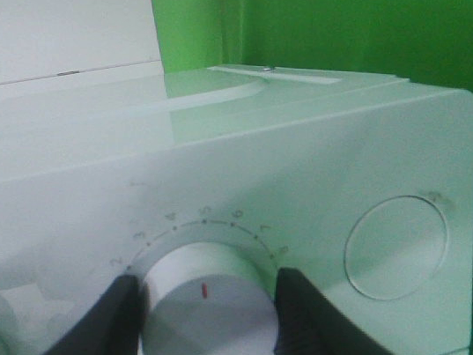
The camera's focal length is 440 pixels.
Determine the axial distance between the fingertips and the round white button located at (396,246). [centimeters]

around 1.8 cm

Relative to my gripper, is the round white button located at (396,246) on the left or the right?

right

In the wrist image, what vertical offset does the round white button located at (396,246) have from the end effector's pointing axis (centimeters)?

up: 0.9 cm

